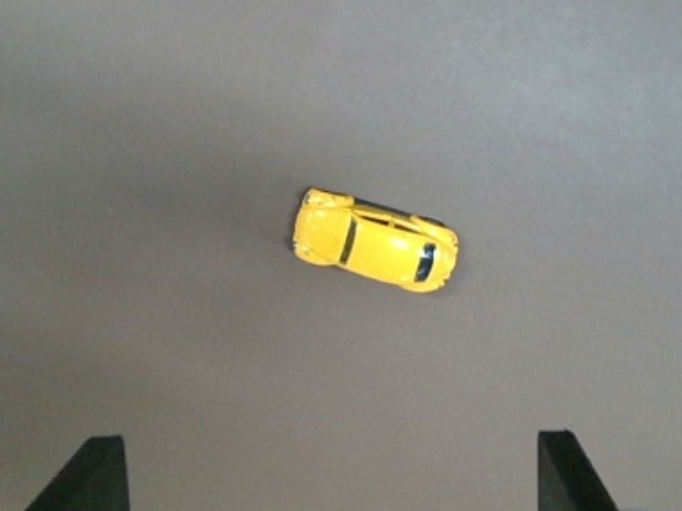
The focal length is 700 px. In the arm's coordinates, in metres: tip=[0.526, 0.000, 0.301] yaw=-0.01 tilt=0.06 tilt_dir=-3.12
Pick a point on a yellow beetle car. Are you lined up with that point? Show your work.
Yellow beetle car: pixel (373, 240)
Going straight down, the gripper lands at: (383, 234)
Offset right in the image ~ -0.006 m
Offset up in the image ~ -0.003 m
Image right, in the arm's axes = (cos(yaw), sin(yaw)) = (cos(-0.01), sin(-0.01)) = (1.000, -0.010)
Image up, in the arm's axes = (-sin(yaw), cos(yaw)) = (0.010, 1.000)
Move = offset right * image right + offset up * image up = -0.006 * (1.000, -0.010) + (-0.003) * (0.010, 1.000) = (-0.006, -0.003) m
Goal = tip + move = (0.526, 0.000) + (-0.006, -0.003) = (0.520, -0.003) m
Distance to move = sqrt((-0.006)**2 + (-0.003)**2) = 0.007 m
Lined up (within 0.02 m)? 0.007 < 0.02, so yes
